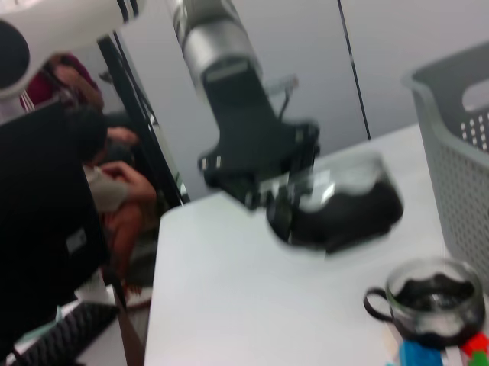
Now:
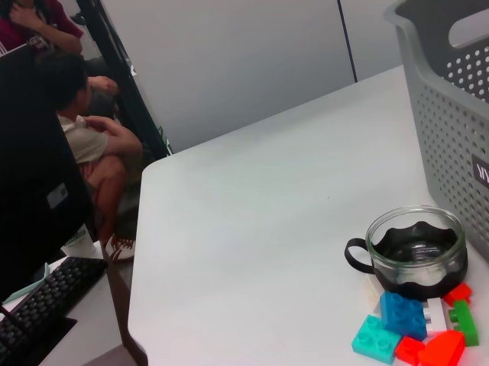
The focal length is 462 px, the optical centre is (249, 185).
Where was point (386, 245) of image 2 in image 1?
[405, 295]
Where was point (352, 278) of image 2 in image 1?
[371, 328]
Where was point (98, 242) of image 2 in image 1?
[111, 288]
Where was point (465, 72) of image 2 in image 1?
[478, 133]
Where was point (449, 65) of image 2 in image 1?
[463, 126]
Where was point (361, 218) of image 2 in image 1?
[378, 269]
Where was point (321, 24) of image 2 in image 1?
[337, 85]
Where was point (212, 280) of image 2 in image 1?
[231, 326]
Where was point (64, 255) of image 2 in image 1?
[76, 298]
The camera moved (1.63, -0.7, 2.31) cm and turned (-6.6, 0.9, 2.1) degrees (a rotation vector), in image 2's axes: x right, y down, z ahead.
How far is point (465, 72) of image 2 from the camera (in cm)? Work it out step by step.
Same point in image 1: (478, 133)
Lens distortion: small
Corrected for the turn = (478, 133) rotated by (6.6, -0.9, -2.1) degrees = (471, 70)
Shift in x = 471 - 465 = 6 px, too small to triangulate
Depth ~ 45.6 cm
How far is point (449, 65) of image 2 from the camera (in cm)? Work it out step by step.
Same point in image 1: (463, 126)
Lens distortion: small
Corrected for the turn = (463, 126) rotated by (6.6, -0.9, -2.1) degrees = (456, 64)
Shift in x = 456 - 449 = 7 px, too small to triangulate
Depth ~ 44.8 cm
